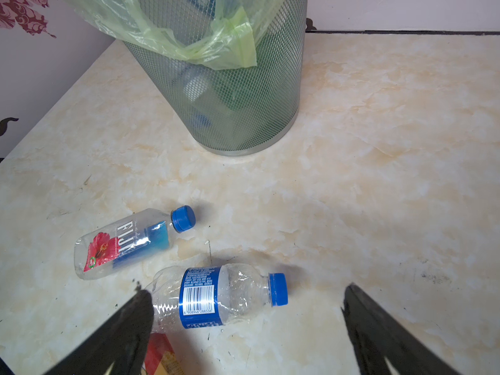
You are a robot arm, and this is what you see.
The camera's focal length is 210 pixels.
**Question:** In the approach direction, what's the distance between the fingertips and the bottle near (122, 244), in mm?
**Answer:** Roughly 142 mm ahead of the tips.

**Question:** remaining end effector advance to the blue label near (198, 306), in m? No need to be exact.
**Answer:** About 0.07 m.

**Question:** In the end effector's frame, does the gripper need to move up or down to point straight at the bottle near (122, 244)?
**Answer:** The gripper should go down.

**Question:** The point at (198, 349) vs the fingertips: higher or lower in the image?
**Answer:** In the image, the point at (198, 349) appears lower than the fingertips.

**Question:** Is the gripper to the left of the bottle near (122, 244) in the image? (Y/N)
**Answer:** N

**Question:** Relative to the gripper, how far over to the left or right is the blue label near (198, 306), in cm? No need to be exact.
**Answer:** Looks like 5 cm left.

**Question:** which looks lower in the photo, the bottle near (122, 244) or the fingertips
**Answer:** In the photo, the fingertips appear lower than the bottle near (122, 244).

